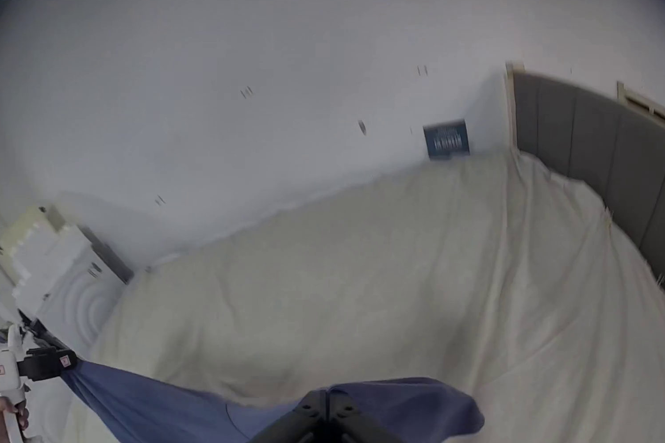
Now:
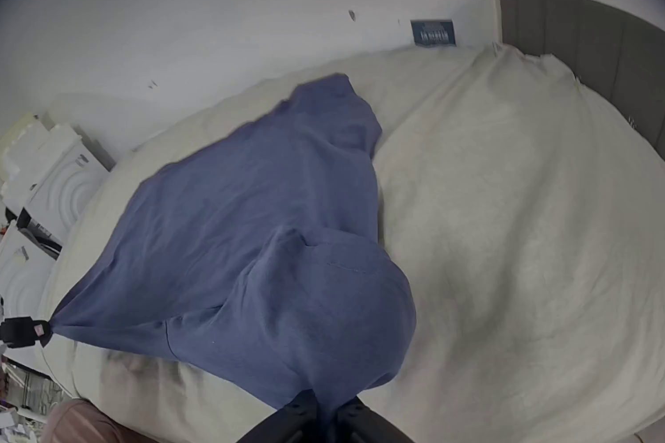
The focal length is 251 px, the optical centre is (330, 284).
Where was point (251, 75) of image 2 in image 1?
[265, 203]
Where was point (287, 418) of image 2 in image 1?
on the gripper
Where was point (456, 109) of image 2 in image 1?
[501, 337]
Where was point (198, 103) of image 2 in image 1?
[212, 227]
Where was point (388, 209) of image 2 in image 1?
out of view
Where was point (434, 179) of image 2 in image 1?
out of view
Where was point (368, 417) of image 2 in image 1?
on the gripper
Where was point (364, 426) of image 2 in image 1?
on the gripper
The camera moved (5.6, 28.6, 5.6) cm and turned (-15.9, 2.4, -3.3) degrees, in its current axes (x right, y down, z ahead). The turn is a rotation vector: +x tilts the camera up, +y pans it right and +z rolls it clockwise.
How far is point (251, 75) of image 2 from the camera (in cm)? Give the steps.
In image 1: (265, 203)
Lens distortion: too large to triangulate
Estimated depth ≈ 82.3 cm
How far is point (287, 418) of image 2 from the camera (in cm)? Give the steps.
In image 1: it moves with the camera, so can't triangulate
Estimated depth ≈ 8.0 cm
